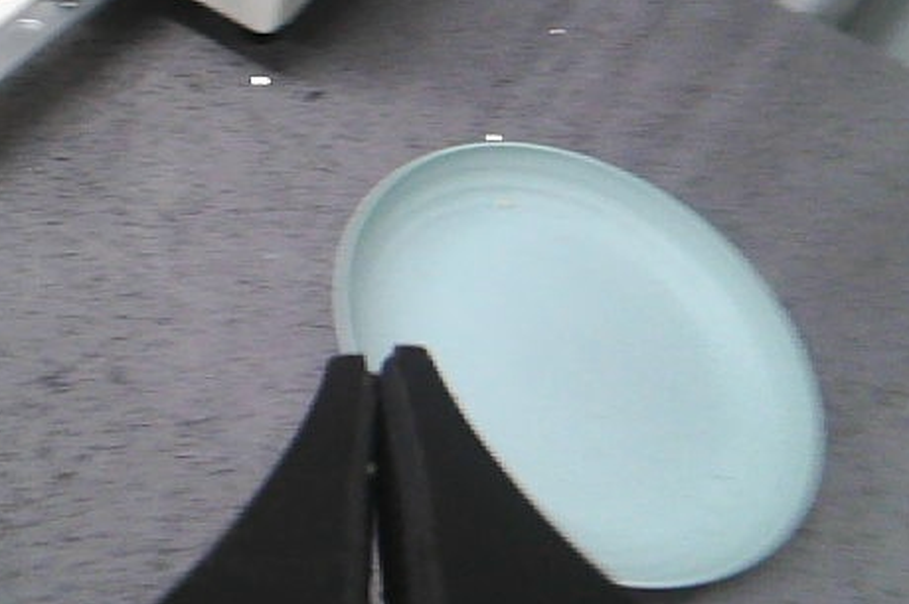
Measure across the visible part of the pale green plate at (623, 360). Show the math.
True size ≈ 20.4 cm
Opposite edges: (394, 174), (800, 520)
Apparent size = √((800 − 394)² + (520 − 174)²) = 533 px
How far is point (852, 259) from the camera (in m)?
0.504
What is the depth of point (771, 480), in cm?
38.0
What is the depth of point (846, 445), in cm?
42.3
